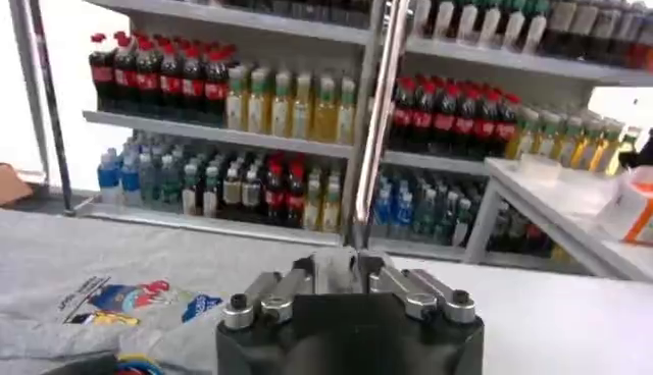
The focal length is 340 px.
1. Do you have the shirt in sight? (yes/no)
Yes.
